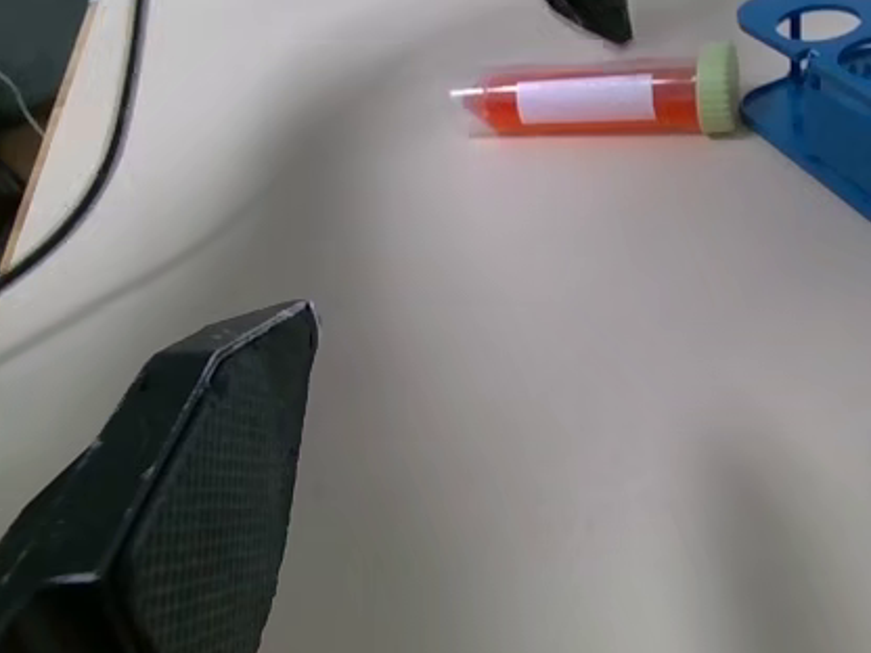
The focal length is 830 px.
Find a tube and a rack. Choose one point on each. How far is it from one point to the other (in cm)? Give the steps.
Tube: at (589, 103), depth ≈ 32.1 cm
Rack: at (869, 84), depth ≈ 24.4 cm
Difference in the image plane ≈ 7.8 cm
Depth difference = 32.1 − 24.4 = 7.7 cm
Total distance = √(difference in the image plane² + depth difference²) = √(7.8² + 7.7²) = 11.0 cm
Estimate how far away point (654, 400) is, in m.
0.219
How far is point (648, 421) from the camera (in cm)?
21.4
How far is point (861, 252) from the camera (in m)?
0.253
